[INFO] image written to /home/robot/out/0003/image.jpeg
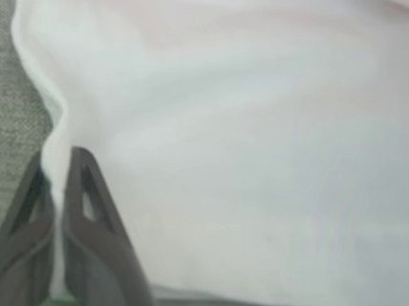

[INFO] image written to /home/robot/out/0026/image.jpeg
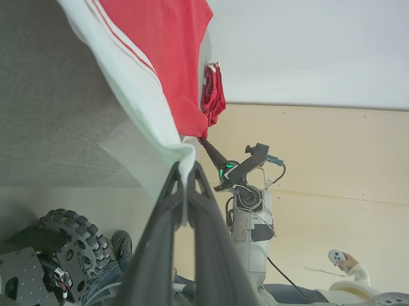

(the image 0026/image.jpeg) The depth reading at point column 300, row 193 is 116.4 centimeters.
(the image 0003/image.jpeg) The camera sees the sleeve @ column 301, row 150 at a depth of 11.6 centimeters.
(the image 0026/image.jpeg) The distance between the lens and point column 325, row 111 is 121.8 centimeters.
